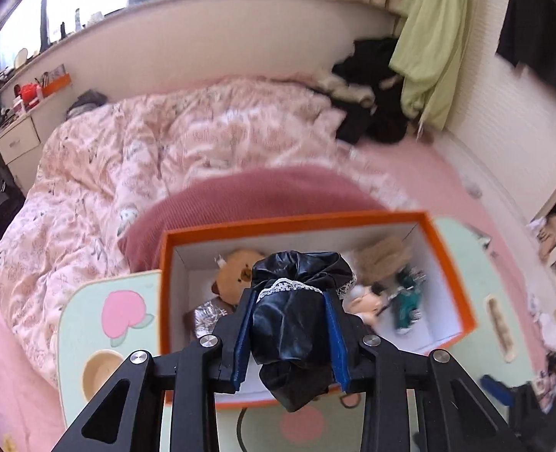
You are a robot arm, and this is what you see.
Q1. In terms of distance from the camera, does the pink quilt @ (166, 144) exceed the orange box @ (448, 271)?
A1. yes

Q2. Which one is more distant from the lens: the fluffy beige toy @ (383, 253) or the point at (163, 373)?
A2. the fluffy beige toy @ (383, 253)

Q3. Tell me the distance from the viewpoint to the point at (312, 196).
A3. approx. 0.284 metres

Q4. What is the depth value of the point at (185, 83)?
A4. approx. 1.020 metres

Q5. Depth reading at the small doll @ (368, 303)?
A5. approx. 0.178 metres

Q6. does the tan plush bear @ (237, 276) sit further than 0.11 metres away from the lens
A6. yes

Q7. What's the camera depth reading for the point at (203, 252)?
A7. approx. 0.191 metres

